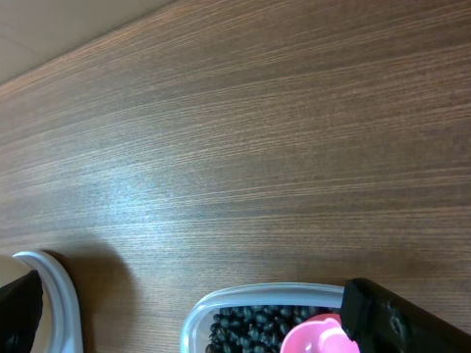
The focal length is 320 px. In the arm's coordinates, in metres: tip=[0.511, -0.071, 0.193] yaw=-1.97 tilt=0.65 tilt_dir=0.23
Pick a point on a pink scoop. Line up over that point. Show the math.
Pink scoop: at (319, 336)
Where the gripper would land: (293, 232)
Offset right in the image ≈ 0.023 m
Offset up in the image ≈ -0.065 m
Image right, in the arm's axes = (cos(yaw), sin(yaw)) = (cos(-1.97), sin(-1.97)) = (-0.389, -0.921)
Image up, in the arm's axes = (-sin(yaw), cos(yaw)) = (0.921, -0.389)
Move = offset right × image right + offset up × image up = 0.023 × (-0.389, -0.921) + (-0.065) × (0.921, -0.389) = (-0.069, 0.004) m
Goal = tip + move = (0.511, -0.071) + (-0.069, 0.004) = (0.442, -0.067) m
Length of the move = √((-0.069)² + 0.004²) = 0.069 m
Already lined up (within 0.02 m)? 0.069 ≥ 0.02, so no
